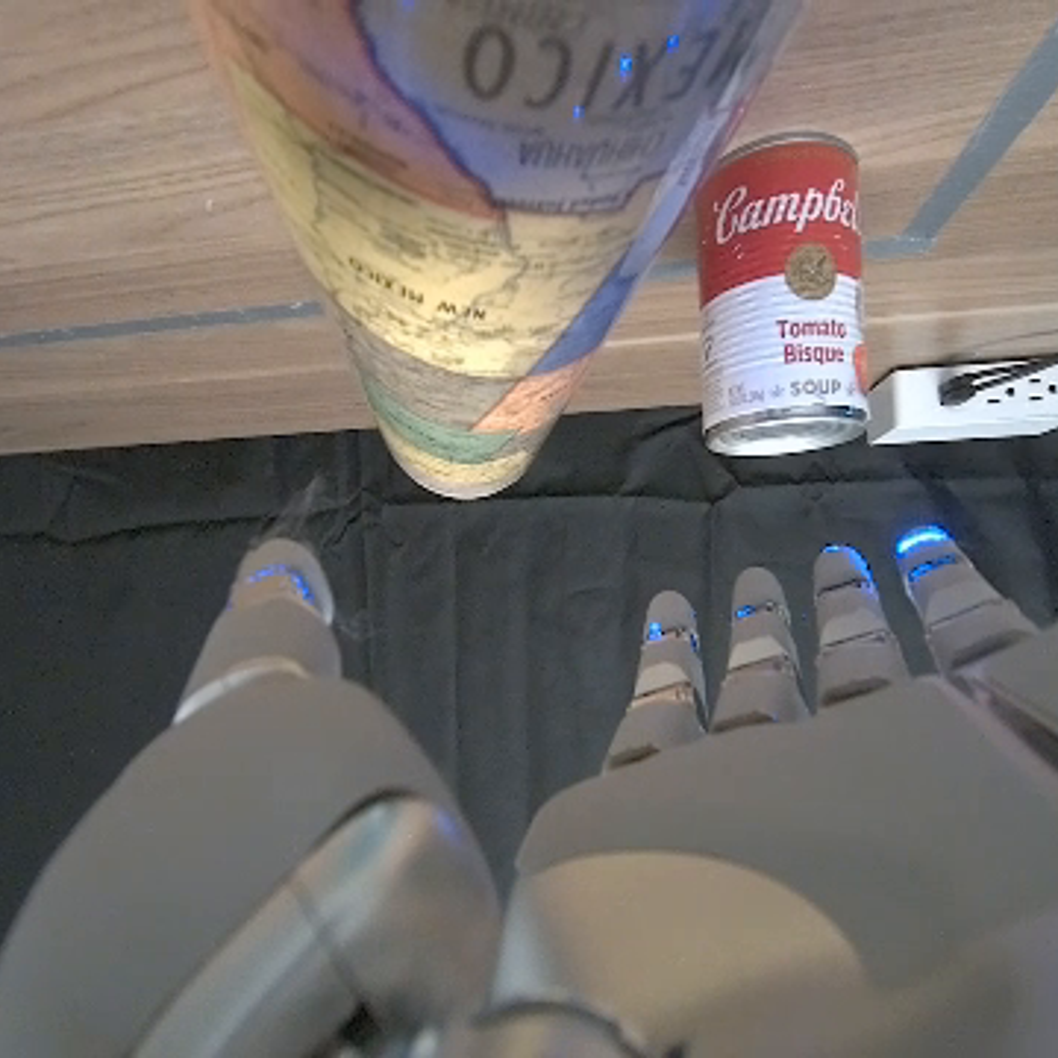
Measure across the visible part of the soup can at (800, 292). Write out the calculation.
Actual span: about 6.0 cm
Edge pixels: (700, 297), (859, 290)
Apparent span = sqrt((859 - 700)^2 + (297 - 290)^2) = 159 px
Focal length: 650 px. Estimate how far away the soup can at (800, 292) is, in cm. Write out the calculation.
Distance = focal length * actual span / apparent span = 650 * 6.0 / 159 = 24.5 cm
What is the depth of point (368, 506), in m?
0.752
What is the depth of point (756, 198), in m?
0.249
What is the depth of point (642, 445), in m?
0.701
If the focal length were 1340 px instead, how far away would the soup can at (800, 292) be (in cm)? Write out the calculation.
Distance = focal length * actual span / apparent span = 1340 * 6.0 / 159 = 50.6 cm
